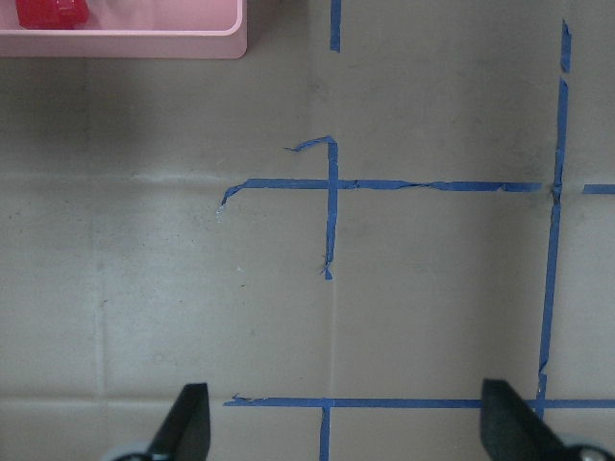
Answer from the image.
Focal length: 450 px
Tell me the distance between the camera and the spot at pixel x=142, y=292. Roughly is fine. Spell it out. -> Forty-eight centimetres
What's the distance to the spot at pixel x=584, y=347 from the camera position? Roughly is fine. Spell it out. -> Forty-nine centimetres
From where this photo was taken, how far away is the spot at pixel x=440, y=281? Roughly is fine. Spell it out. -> Forty-eight centimetres
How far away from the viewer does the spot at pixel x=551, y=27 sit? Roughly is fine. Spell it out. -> Forty-six centimetres
